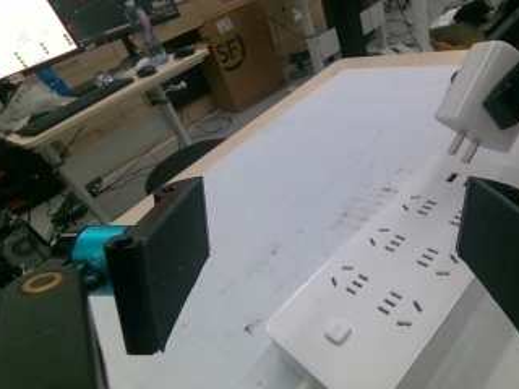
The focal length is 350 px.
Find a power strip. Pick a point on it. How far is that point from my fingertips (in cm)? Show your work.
Where the fingertips would meet: at (332, 217), depth: about 11.4 cm
Power strip: at (365, 328), depth: about 20.1 cm
Forward = object depth - fingertip depth = 20.1 - 11.4 = 8.7 cm
Right of the fingertips: about 2.7 cm
Down from the fingertips: about 6.9 cm
Total distance = sqrt(forward^2 + right^2 + down^2) = sqrt(8.7^2 + 2.7^2 + 6.9^2) = 11.4 cm
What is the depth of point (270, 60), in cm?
267.7
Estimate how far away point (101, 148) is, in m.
1.662
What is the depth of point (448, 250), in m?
0.229
